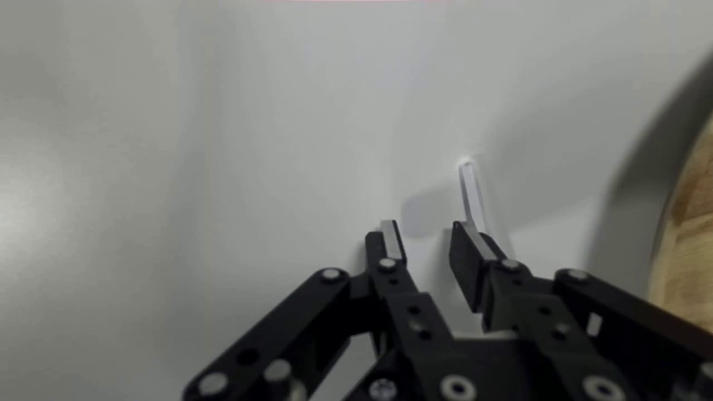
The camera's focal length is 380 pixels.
Checking: how far is the thin white handle at pixel 471,192 from my camera right now (centimetres)? Round it. Number only.
=> 17
How far back from the lens is the surface at 431,309 (centimetres)? Round it. Number only.
=> 10
Which lies at a shorter distance from the camera: the surface at 186,30 or the surface at 550,209?
=> surface at 186,30
Please tell me the depth of the surface at 86,332 as seen from the camera. Answer in centimetres. Round it. Number only.
=> 20
Along the camera's depth axis, how much farther is the surface at 646,93 than the surface at 276,321 (centimetres)? Round it. Number only.
=> 5
Distance of the surface at 308,22 from the lens (centimetres)? Round it. Number only.
=> 14
